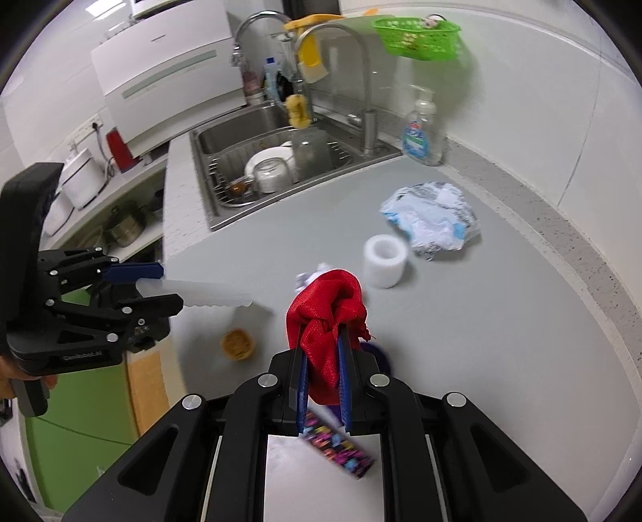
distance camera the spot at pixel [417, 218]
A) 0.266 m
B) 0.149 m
A
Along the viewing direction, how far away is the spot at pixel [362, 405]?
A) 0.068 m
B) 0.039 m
A
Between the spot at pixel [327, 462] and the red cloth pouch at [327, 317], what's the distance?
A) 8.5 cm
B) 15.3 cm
B
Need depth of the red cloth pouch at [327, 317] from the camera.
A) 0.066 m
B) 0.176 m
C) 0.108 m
C
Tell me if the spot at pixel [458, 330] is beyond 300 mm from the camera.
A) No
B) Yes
A
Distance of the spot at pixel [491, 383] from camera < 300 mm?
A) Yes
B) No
A
